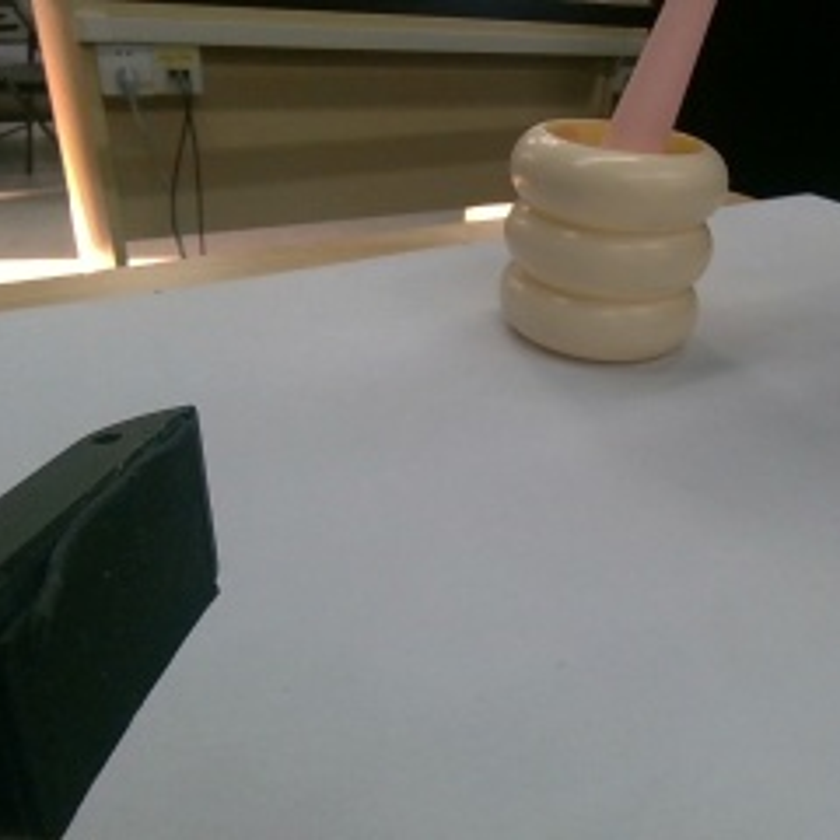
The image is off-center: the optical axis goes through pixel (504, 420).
Give three numbers, x, y, z, in centimeters: the position of the cup relative to the camera, with axes x right, y down, z forward.
Answer: (4.5, -8.6, 34.1)
Give me the signed offset of the pink handle from the camera along each of the axes x right, y down, z forward, in centimeters.
Answer: (6.5, -14.0, 34.6)
